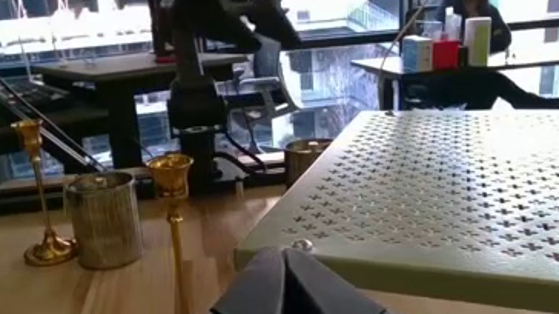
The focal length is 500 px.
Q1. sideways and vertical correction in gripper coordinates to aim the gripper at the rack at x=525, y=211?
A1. 0.129 m to the right / 0.044 m down.

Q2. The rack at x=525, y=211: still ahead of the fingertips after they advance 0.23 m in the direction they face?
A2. No.

